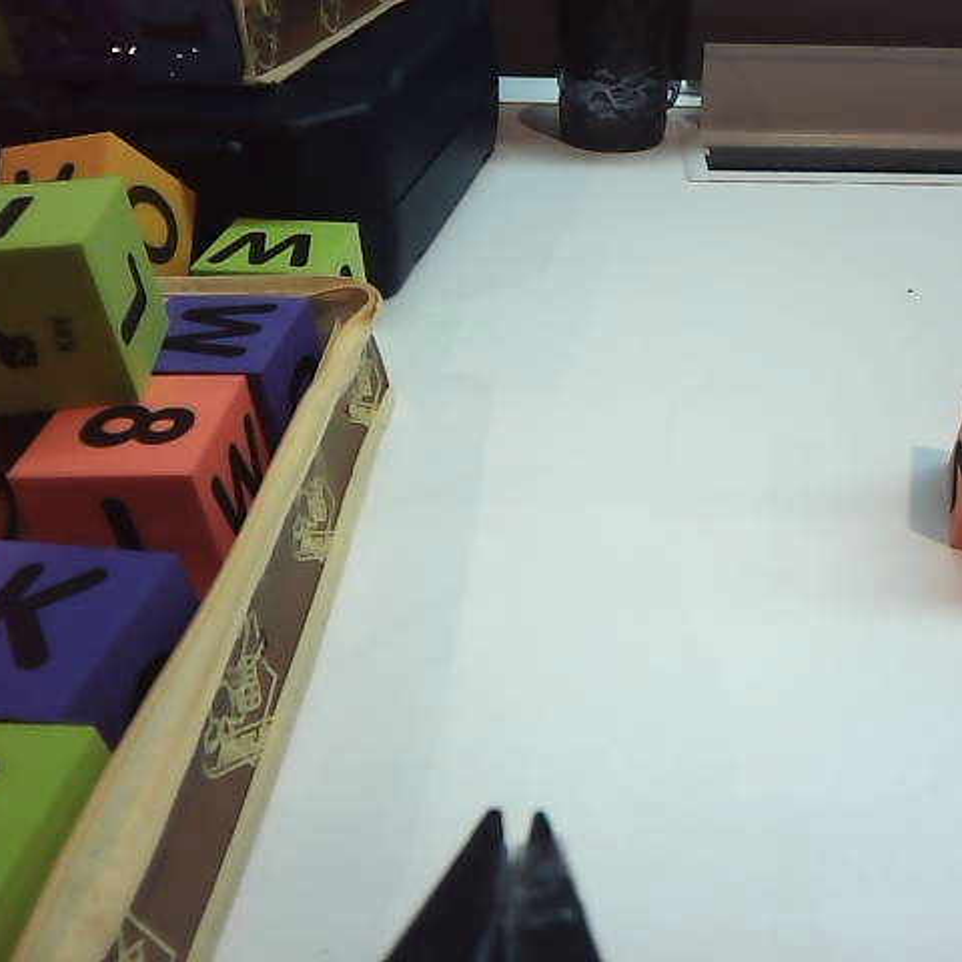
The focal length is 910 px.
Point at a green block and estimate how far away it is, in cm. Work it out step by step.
Position in the image: (53, 299)
Edges: (42, 184), (59, 406)
Span in the image = sqrt((59 - 42)^2 + (406 - 184)^2) = 223 px
Real span ≈ 6.6 cm
Depth = focal length * real span / span in the image = 910 * 6.6 / 223 = 26.9 cm
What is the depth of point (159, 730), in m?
0.187
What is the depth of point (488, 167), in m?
0.592
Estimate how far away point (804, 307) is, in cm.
44.3
